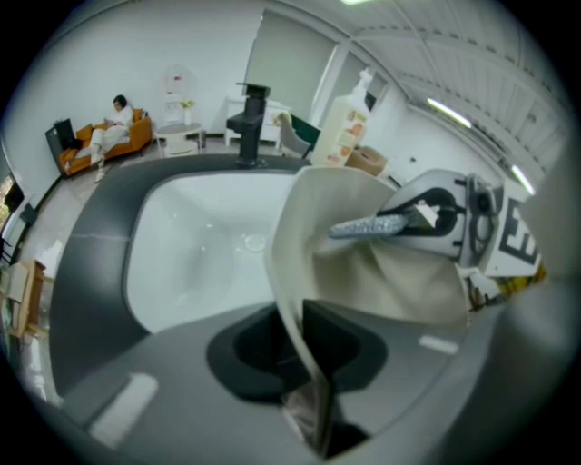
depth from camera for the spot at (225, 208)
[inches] 11.9 in
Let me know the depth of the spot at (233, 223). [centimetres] 31.9 cm
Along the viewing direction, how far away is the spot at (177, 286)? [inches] 8.0 in
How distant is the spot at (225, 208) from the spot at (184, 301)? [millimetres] 215 mm
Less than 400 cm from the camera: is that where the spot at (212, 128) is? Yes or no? Yes
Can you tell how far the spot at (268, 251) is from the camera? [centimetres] 9.7 cm
